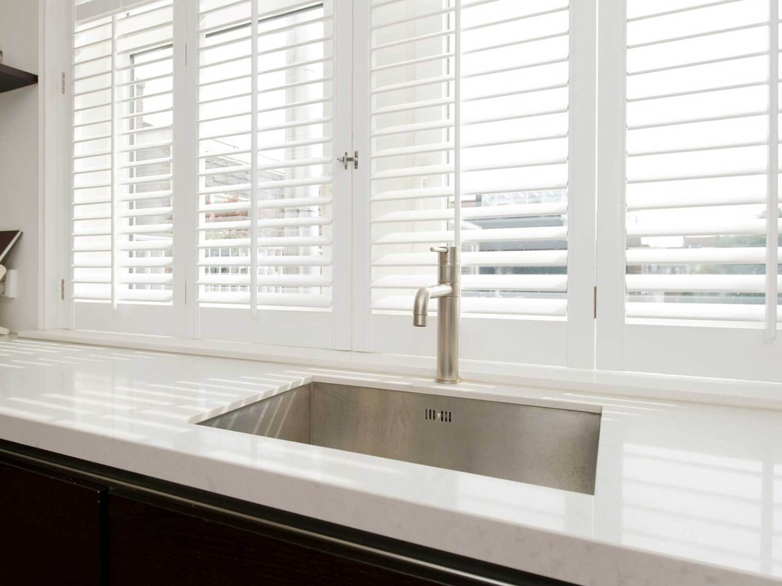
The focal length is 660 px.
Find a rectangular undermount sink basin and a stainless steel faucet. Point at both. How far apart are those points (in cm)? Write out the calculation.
Rectangular undermount sink basin: pixel (433, 431), depth ≈ 100.5 cm
Stainless steel faucet: pixel (445, 314), depth ≈ 103.2 cm
Gap in the image plane ≈ 17.7 cm
Depth gap = 103.2 − 100.5 = 2.7 cm
Distance = √(gap in the image plane² + depth gap²) = √(17.7² + 2.7²) = 17.9 cm
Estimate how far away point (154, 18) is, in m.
1.468
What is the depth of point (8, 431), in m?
0.880
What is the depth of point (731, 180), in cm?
95.1
